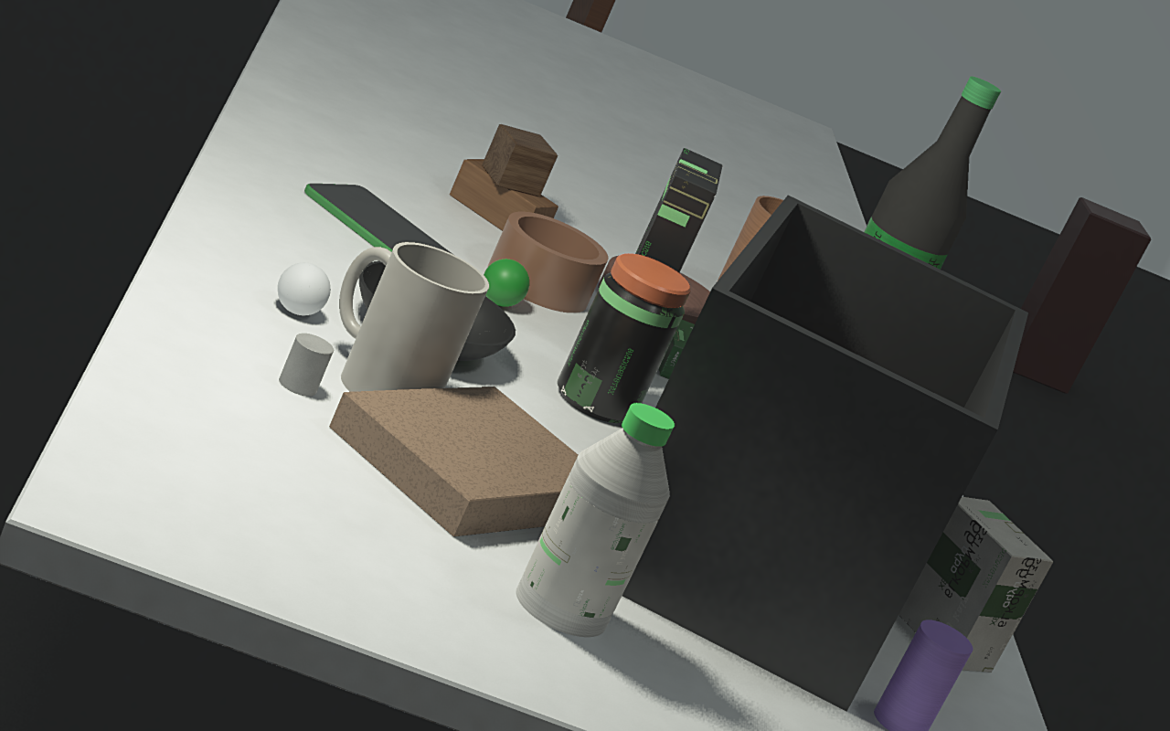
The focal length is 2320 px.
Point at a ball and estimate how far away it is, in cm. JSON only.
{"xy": [303, 289], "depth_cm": 172.4}
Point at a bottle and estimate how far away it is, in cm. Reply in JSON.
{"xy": [600, 527], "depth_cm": 143.7}
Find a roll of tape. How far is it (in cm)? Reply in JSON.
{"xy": [553, 260], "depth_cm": 196.5}
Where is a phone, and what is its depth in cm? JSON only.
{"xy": [367, 216], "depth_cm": 198.1}
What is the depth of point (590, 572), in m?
1.448
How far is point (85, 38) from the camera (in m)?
4.566
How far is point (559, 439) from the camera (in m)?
1.661
